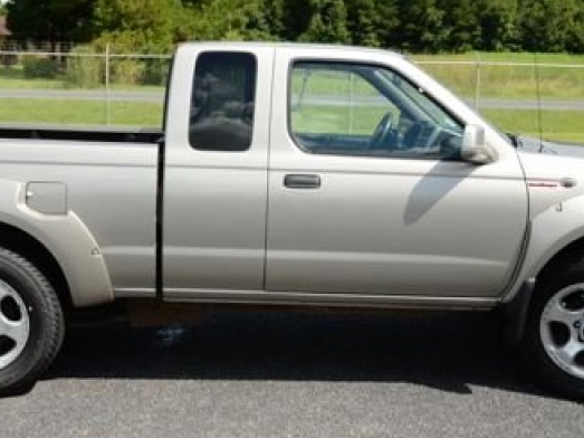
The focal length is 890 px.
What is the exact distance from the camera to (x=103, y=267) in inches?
180

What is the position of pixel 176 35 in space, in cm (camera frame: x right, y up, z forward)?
(-570, 910, 4392)

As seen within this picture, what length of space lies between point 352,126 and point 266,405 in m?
1.52

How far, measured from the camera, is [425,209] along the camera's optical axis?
457 cm

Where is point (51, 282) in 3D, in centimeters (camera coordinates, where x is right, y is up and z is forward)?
(-128, -34, 471)

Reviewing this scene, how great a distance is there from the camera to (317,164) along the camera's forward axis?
179 inches

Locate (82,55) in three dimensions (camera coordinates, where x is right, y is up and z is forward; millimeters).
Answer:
(-5748, 4479, 24196)

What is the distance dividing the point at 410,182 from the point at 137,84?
917 inches

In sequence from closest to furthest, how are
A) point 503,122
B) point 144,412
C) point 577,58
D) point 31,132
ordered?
point 144,412 → point 31,132 → point 503,122 → point 577,58

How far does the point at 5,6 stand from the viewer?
5874cm

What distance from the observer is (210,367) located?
5.13m

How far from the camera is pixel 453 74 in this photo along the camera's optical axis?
39.6 m

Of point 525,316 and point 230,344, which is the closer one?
point 525,316

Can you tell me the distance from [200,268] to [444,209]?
4.23ft

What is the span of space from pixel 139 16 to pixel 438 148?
38863 millimetres

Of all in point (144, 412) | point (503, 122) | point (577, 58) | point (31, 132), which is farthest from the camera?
point (577, 58)

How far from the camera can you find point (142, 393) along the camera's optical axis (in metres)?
4.68

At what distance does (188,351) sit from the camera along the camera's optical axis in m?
5.41

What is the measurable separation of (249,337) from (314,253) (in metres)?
1.30

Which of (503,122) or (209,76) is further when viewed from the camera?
(503,122)

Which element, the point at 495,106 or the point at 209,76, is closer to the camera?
the point at 209,76

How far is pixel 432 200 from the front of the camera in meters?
4.56

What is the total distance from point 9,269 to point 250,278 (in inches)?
48.2
